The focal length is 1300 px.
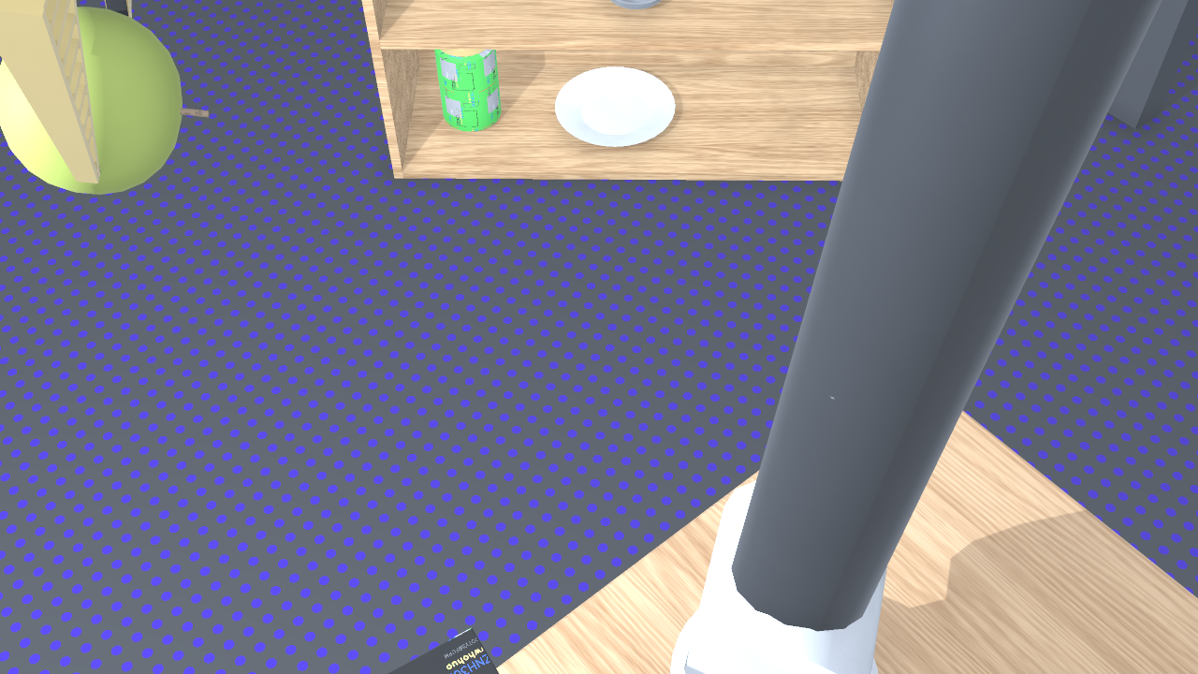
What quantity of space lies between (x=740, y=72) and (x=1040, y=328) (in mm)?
606

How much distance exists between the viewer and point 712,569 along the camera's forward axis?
24.78 inches

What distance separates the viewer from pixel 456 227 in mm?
1788

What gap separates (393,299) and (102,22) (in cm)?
125.3

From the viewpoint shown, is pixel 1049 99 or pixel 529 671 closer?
pixel 1049 99

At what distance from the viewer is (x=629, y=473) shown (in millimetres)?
1532

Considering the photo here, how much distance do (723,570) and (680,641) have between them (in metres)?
0.105

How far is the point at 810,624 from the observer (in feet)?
1.883

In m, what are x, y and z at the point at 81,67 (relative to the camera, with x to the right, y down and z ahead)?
(-0.163, -0.085, 0.408)

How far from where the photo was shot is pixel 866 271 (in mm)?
403

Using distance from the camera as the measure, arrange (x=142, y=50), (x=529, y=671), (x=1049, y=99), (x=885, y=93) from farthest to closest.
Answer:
(x=529, y=671) > (x=142, y=50) > (x=885, y=93) > (x=1049, y=99)

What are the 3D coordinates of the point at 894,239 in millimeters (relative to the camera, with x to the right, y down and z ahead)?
(88, -29, 386)

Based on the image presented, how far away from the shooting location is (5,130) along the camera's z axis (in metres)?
0.461

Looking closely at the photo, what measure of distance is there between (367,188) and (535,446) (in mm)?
510

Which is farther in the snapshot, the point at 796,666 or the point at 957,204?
the point at 796,666

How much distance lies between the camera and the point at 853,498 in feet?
1.608

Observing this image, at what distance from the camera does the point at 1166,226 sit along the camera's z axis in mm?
1775

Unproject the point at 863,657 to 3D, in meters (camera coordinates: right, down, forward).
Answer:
(0.120, 0.146, 0.590)

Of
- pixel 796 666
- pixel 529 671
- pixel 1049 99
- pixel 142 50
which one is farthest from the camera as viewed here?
pixel 529 671

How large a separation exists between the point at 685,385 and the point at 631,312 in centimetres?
13.6

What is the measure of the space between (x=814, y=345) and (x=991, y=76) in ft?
0.462

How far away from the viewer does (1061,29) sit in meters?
0.315
